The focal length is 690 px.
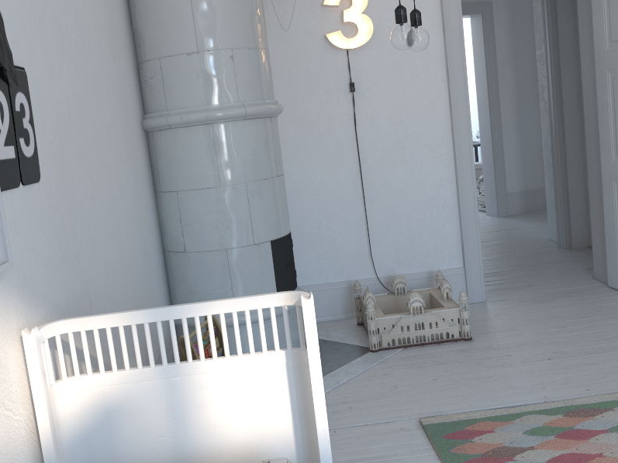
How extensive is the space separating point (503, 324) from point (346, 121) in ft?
4.76

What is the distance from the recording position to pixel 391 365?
11.0 ft

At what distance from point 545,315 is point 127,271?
2.34 metres

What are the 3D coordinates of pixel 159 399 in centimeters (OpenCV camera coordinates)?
(-37, 41, 170)

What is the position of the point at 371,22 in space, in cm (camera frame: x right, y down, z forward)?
(36, -120, 394)

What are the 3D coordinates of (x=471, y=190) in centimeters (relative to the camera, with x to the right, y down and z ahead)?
(97, -25, 413)

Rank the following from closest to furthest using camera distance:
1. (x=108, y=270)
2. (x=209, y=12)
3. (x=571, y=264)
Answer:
(x=108, y=270) → (x=209, y=12) → (x=571, y=264)

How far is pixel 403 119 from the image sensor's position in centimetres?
408

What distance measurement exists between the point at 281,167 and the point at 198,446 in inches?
84.6

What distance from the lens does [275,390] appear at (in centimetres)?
172

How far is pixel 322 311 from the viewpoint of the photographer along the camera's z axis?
4.21m

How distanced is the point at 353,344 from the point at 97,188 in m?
1.79

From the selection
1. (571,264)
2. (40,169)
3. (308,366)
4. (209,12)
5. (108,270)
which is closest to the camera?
(308,366)

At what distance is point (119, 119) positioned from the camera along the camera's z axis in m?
2.97

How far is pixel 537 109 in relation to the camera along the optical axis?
7185mm

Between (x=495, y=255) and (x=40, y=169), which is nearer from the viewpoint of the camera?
(x=40, y=169)

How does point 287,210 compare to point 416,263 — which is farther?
point 416,263

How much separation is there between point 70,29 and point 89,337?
106cm

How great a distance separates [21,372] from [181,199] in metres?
1.94

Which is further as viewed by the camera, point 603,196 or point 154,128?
point 603,196

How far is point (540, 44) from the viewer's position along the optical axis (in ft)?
17.9

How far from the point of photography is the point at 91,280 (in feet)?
7.33

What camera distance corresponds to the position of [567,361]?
3179 mm
